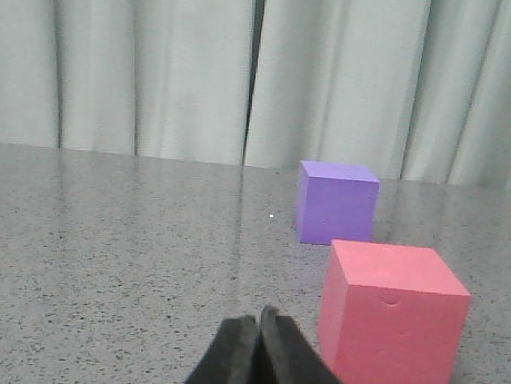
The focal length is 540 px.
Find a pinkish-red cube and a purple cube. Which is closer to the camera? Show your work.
Pinkish-red cube: at (394, 302), depth ≈ 26.0 cm
Purple cube: at (336, 206), depth ≈ 45.7 cm
Depths: 26.0 < 45.7
Answer: pinkish-red cube
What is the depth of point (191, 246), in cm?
43.8
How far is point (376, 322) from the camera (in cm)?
26.4
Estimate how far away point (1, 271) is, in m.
0.37
